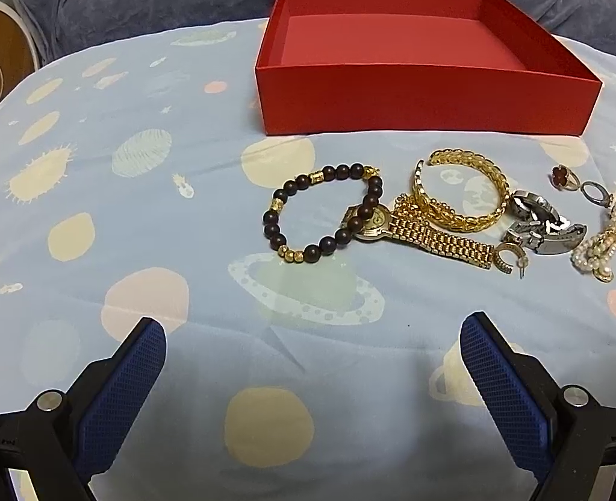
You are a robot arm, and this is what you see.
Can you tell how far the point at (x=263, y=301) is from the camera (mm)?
Roughly 166 mm.

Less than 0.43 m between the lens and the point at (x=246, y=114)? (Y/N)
Y

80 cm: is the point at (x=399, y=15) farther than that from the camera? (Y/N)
N

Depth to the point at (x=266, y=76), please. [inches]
Estimated at 8.0 in.

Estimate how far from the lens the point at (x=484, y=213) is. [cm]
The camera is 18.7 cm from the point at (x=484, y=213).

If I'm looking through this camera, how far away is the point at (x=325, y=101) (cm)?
About 21.6 cm.

